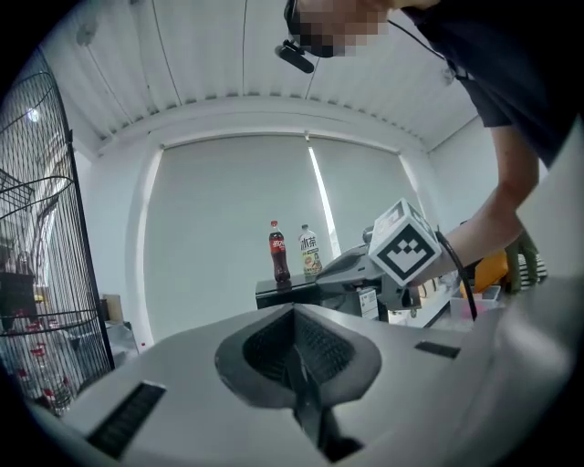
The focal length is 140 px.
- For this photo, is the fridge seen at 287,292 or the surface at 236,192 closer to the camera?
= fridge seen at 287,292
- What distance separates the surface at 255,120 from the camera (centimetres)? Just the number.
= 127.0
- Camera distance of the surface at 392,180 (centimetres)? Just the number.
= 165.4
